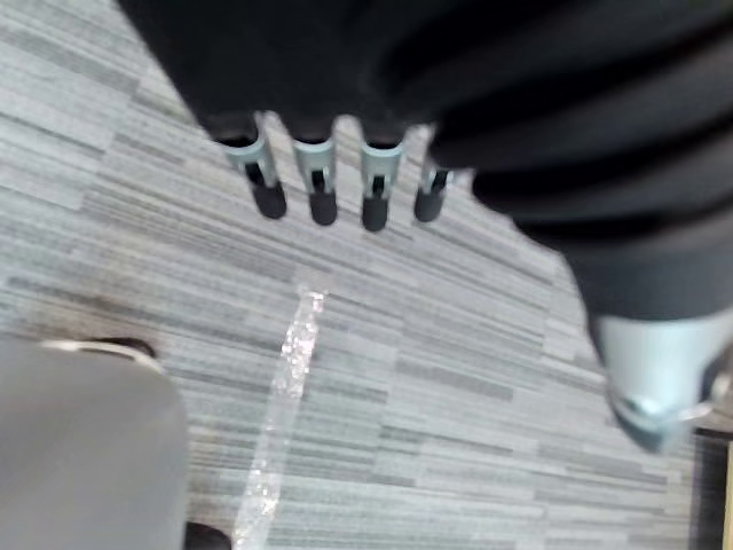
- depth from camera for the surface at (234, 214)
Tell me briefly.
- The surface at (234, 214) has a depth from the camera of 56.8 centimetres.
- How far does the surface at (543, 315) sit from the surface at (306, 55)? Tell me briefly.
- The surface at (306, 55) and the surface at (543, 315) sit about 86.0 centimetres from each other.
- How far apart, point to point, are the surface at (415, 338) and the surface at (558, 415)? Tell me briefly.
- The straight-line distance between the surface at (415, 338) and the surface at (558, 415) is 42.4 centimetres.
